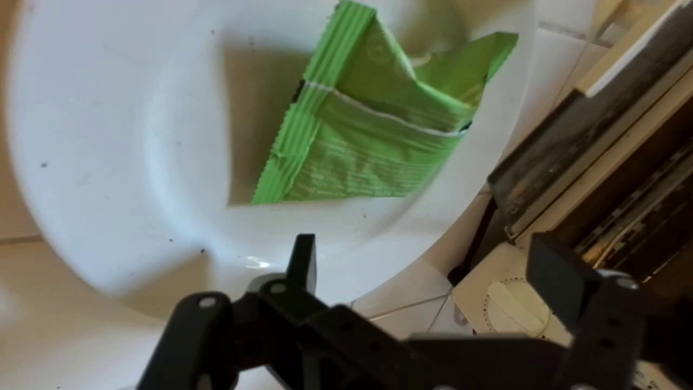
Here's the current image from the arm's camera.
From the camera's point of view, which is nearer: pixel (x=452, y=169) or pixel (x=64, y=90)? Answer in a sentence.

It looks like pixel (x=64, y=90) is nearer.

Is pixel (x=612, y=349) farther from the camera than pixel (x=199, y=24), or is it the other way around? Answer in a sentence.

My answer is pixel (x=199, y=24).

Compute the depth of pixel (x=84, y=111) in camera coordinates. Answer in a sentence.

The depth is 115 mm.

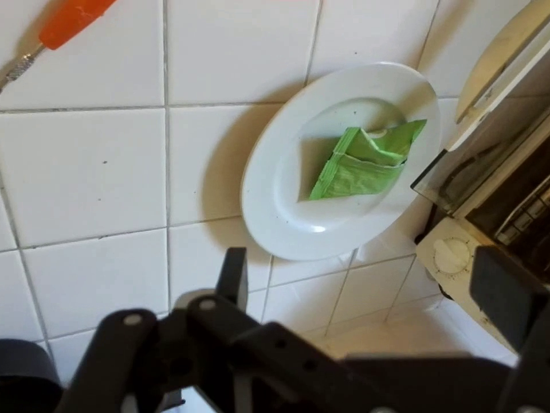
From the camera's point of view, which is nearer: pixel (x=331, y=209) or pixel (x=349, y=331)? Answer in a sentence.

It looks like pixel (x=331, y=209) is nearer.

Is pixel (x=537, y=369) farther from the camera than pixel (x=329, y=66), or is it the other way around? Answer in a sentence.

My answer is pixel (x=329, y=66).

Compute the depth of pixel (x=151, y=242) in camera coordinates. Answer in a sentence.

The depth is 373 mm.

